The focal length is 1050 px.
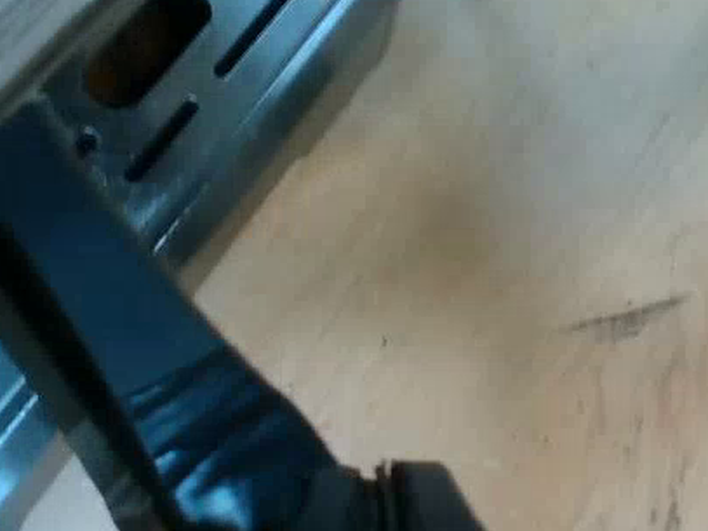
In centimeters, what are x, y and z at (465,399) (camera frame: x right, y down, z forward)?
(4.2, 5.0, 39.2)

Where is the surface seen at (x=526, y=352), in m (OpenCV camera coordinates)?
(0.067, 0.034, 0.411)

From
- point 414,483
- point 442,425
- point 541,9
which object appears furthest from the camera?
point 541,9

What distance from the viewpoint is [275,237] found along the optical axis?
0.387m

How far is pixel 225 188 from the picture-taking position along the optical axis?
32.3 cm

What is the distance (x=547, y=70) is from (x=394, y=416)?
18.5 centimetres

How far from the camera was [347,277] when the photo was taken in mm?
392

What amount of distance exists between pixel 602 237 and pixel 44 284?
0.345 meters

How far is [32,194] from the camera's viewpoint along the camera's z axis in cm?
14.2

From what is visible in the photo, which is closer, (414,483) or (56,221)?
(414,483)

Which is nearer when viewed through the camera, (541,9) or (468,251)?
(468,251)

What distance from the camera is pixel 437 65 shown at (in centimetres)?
44.9

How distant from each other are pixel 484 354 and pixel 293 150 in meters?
0.112

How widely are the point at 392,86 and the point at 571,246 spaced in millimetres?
100

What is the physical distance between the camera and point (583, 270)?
1.439 feet

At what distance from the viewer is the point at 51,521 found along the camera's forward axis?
318mm

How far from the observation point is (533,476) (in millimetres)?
391

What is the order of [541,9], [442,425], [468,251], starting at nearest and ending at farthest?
[442,425]
[468,251]
[541,9]

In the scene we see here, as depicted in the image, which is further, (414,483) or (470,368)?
(470,368)

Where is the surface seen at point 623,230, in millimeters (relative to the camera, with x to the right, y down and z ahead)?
(116, -15, 456)

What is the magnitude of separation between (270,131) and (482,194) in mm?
125

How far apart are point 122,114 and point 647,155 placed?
0.260 meters

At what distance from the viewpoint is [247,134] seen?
1.083 feet
